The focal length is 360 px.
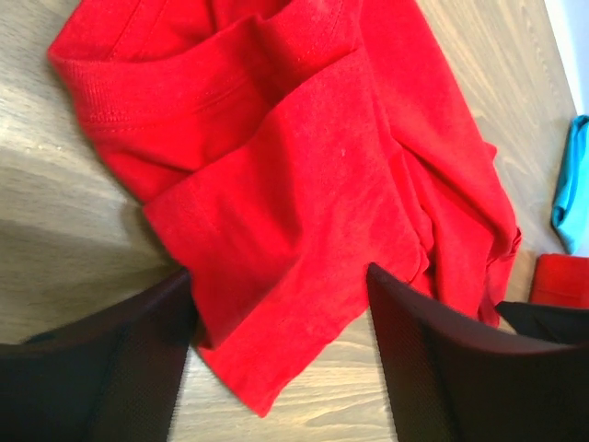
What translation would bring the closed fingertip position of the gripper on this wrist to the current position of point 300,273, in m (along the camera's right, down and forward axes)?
(0.008, 0.006, 0.042)

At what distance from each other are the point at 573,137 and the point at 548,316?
1.421ft

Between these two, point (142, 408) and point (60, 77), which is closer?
point (142, 408)

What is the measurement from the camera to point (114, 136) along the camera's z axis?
0.127m

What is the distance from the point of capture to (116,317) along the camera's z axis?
8.8 centimetres

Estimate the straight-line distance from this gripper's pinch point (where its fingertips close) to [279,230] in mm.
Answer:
17

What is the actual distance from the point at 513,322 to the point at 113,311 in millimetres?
386

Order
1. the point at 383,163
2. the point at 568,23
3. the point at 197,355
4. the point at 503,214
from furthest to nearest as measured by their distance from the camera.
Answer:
the point at 568,23
the point at 503,214
the point at 383,163
the point at 197,355

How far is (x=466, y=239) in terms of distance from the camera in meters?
0.311

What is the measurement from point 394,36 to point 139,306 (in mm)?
194

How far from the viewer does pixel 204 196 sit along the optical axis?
14.1cm

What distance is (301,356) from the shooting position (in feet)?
0.694

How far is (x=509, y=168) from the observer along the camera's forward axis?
43.9 centimetres

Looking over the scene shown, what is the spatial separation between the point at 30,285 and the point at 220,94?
0.101 m

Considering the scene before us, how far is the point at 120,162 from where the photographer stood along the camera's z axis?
13.4 cm

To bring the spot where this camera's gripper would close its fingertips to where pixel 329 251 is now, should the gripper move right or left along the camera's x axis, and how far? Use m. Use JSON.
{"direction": "right", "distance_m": 0.024}

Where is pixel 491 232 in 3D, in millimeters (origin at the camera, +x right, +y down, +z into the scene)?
(185, 7, 339)

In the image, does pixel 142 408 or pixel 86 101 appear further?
pixel 86 101

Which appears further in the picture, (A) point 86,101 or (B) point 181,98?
(B) point 181,98

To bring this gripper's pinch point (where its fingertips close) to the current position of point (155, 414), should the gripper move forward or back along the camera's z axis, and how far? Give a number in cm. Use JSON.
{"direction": "back", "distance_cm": 4.6}

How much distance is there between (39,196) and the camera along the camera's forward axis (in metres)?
0.123

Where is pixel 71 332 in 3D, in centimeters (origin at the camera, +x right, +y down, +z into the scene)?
(-4.9, 2.3, 7.8)

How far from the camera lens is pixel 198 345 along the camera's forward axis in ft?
0.555

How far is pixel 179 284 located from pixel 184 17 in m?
0.107

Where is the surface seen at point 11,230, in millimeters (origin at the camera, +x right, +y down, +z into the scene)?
(-95, 2, 119)

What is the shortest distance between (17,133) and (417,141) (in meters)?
0.202

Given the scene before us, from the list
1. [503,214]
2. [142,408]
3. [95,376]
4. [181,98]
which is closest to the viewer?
[95,376]
